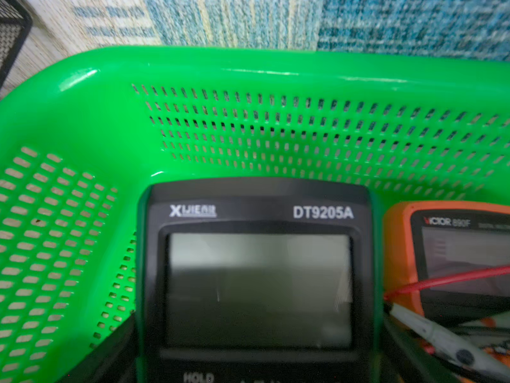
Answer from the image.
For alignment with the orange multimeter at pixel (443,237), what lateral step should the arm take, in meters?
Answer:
Roughly 0.104 m to the right.
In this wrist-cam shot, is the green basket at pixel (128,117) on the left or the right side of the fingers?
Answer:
The green basket at pixel (128,117)? left.
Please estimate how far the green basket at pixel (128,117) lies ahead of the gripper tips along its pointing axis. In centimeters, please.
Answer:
10.3 cm or so.
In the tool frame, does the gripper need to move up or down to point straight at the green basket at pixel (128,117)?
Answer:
It's up.
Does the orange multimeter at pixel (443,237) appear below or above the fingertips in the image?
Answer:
The orange multimeter at pixel (443,237) appears above the fingertips in the image.
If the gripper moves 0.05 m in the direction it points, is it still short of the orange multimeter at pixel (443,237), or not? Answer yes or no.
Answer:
no
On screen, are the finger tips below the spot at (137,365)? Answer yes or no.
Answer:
No.
